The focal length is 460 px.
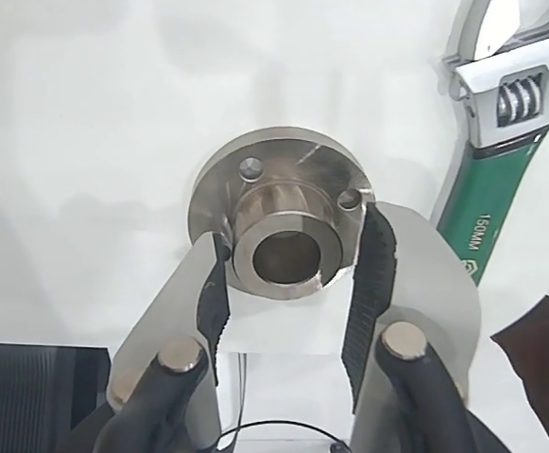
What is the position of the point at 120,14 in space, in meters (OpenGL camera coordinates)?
(-0.037, 0.050, -0.109)

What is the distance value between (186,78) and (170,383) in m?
0.075

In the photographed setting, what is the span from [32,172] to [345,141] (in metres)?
0.088

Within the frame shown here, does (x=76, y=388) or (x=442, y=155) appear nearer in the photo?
(x=442, y=155)

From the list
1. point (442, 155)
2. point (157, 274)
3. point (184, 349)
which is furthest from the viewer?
point (157, 274)

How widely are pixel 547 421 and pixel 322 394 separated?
24.71 inches

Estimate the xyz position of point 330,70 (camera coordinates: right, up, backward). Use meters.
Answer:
(0.014, 0.040, -0.117)

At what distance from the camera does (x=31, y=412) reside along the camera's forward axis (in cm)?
60.0

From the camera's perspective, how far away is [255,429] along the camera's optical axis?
125.0 cm

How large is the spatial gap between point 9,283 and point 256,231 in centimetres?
9.2

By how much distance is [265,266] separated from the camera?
12.3 centimetres

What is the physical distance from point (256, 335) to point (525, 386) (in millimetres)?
688

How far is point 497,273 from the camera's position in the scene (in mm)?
156

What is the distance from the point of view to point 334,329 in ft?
0.566

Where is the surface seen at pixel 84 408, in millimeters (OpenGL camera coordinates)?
(-266, -251, -624)

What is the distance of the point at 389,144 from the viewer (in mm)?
129

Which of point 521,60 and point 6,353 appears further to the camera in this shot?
point 6,353

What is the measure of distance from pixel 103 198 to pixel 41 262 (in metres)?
0.034

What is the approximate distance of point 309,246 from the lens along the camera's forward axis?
4.75 inches

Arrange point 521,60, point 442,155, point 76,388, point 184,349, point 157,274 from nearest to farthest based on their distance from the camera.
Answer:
point 184,349
point 521,60
point 442,155
point 157,274
point 76,388

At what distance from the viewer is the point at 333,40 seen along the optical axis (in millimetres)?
113

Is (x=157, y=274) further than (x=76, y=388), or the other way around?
(x=76, y=388)

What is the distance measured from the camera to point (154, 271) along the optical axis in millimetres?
152
